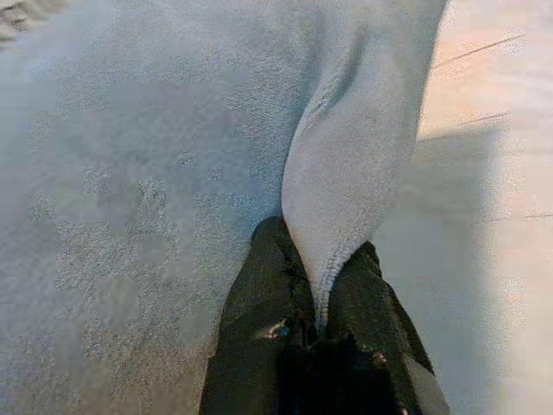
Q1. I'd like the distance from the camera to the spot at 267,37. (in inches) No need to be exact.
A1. 4 inches

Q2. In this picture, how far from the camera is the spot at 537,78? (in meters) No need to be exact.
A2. 0.36 meters

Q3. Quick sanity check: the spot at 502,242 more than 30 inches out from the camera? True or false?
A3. false

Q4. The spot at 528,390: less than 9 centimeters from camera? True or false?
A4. false

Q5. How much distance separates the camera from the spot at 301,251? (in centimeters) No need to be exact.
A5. 8 centimeters

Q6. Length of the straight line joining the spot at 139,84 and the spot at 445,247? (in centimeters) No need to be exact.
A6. 26 centimeters

